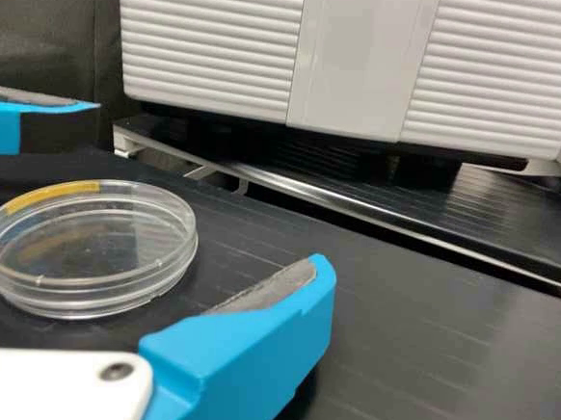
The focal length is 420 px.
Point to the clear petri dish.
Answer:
(88, 247)

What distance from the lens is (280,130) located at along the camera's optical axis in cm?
28.7

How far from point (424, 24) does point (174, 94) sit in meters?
0.160

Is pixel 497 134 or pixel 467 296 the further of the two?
pixel 497 134

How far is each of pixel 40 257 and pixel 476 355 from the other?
0.547 ft

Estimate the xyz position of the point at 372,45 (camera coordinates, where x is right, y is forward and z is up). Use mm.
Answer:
(55, 254, 98)

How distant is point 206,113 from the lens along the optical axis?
0.284 metres

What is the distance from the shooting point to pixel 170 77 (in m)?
0.276

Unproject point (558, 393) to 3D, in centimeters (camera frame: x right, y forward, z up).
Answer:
(9.3, 14.2, -6.2)

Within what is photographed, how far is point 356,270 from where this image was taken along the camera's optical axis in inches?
7.37

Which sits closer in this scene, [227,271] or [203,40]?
[227,271]

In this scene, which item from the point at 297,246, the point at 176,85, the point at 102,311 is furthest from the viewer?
the point at 176,85

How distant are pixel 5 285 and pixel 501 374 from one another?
0.555 feet

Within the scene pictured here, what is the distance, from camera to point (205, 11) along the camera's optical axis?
0.258 metres

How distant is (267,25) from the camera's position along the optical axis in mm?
258

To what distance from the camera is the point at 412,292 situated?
0.586ft

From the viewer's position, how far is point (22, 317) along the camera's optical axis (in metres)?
0.139

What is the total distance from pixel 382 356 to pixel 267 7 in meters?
0.208
